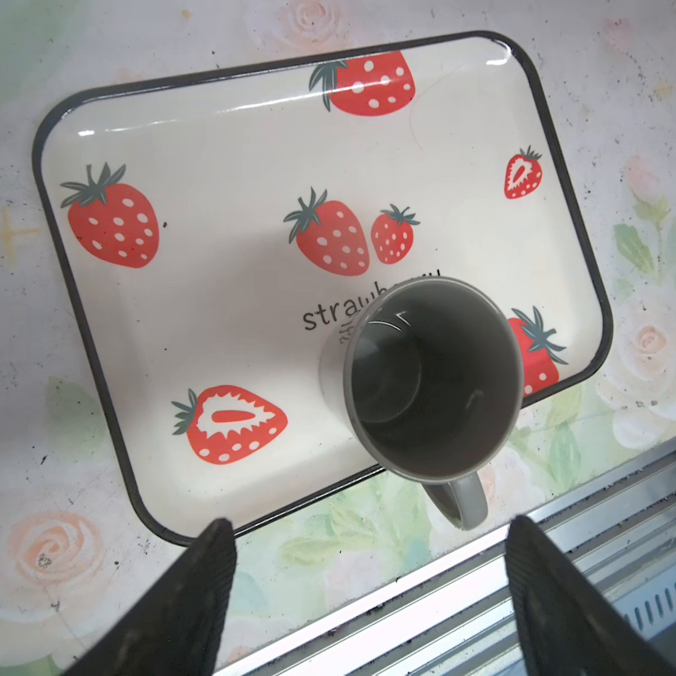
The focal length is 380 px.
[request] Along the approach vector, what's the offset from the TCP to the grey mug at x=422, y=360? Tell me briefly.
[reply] Something like 17 cm.
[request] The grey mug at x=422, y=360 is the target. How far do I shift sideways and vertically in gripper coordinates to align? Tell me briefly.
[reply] Move 4 cm to the right and 5 cm down.
